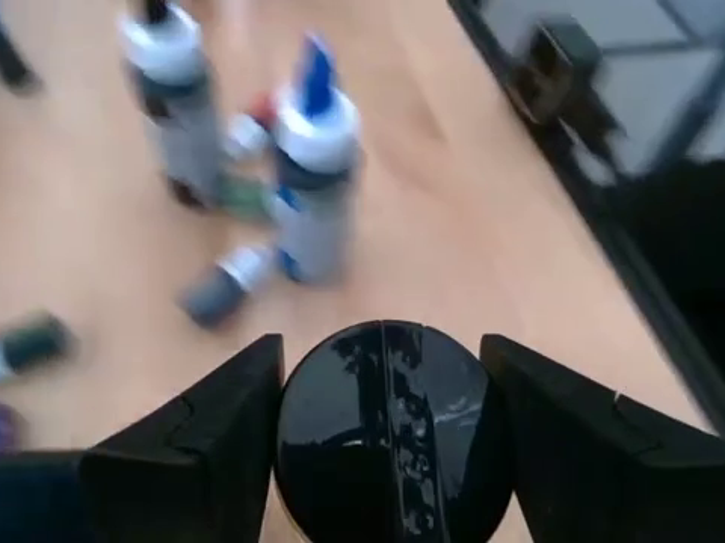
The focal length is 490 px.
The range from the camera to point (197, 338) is 0.224 m.
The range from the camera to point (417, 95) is 0.334 m.
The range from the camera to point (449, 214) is 0.281 m.
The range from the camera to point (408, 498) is 0.081 m.
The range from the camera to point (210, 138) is 0.224 m.
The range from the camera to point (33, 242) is 0.241 m.
